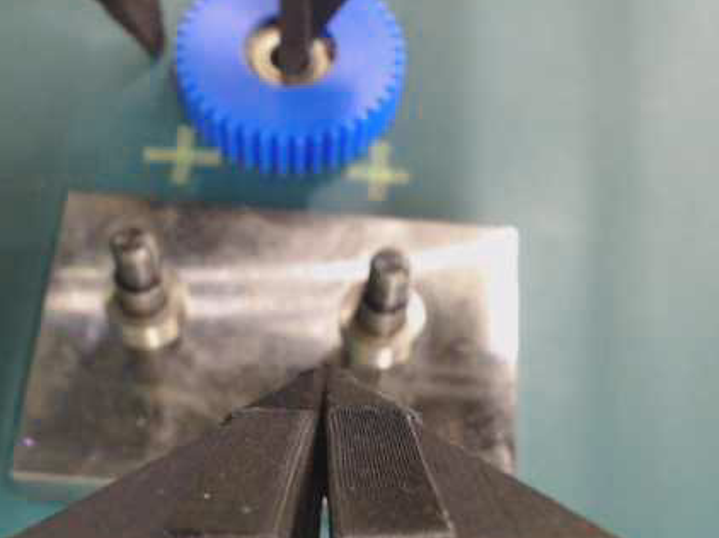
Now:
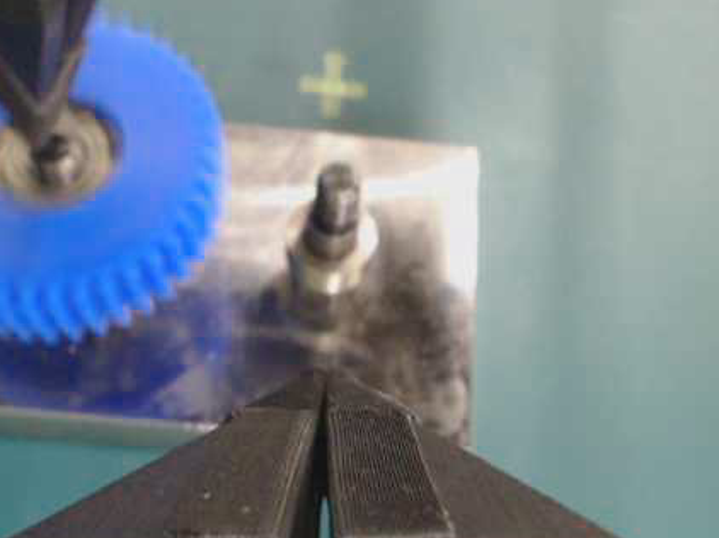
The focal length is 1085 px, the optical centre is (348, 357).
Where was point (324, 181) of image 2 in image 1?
[376, 265]
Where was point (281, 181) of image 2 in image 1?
[334, 263]
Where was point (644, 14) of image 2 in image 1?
[673, 100]
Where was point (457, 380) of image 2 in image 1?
[502, 448]
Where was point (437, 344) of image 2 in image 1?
[482, 414]
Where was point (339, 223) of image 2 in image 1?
[390, 303]
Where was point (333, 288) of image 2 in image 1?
[383, 363]
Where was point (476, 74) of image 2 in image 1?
[514, 159]
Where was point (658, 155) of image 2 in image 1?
[689, 233]
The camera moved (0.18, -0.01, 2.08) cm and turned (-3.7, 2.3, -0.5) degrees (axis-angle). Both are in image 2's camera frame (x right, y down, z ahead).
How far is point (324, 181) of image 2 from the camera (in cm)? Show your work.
Match in image 1: (376, 265)
Lens distortion: small
Corrected for the turn = (376, 265) rotated by (3.7, -2.3, 0.5) degrees = (334, 194)
Shift in y = 194 - 181 = 13 px
Pixels from centre = 194 - 357 = -163 px
Depth = (focal length * move down - pixels from centre * move ahead) / shift = (1085 * (-0.01) - (-163) * 2.08) / 13 = (-10.85 - (-339.04)) / 13 = 328.19 / 13 = 25.2 cm
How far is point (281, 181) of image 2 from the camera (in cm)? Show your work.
Match in image 1: (334, 263)
Lens distortion: small
Corrected for the turn = (334, 263) rotated by (3.7, -2.3, 0.5) degrees = (291, 191)
Shift in x = 291 - 281 = 10 px
Pixels from centre = 291 - 348 = -57 px
Depth = (focal length * move right - pixels from centre * move ahead) / shift = (1085 * 0.18 - (-57) * 2.08) / 10 = (195.3 - (-118.56)) / 10 = 313.86 / 10 = 31.4 cm
